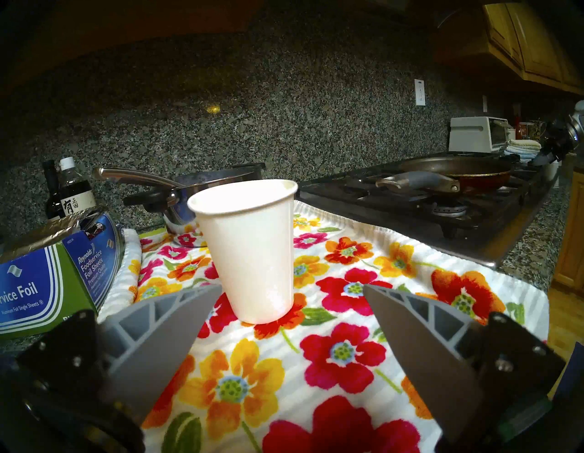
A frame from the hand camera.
**Question:** Which one is more in the foreground, pixel (421,128) or the cup at (249,253)?
**Answer:** cup at (249,253)

**Question:** Tell me how much more distant pixel (211,124) is than pixel (420,303). In millimetres, please.
**Answer:** 465

**Question:** Give me the difference in range between pixel (307,158) and pixel (321,401), the first being farther. In millimetres, please.
**Answer:** 583

**Question:** Pixel (482,211) is it farther from camera than pixel (268,264)? Write 1 for yes and 0 for no.
**Answer:** 1

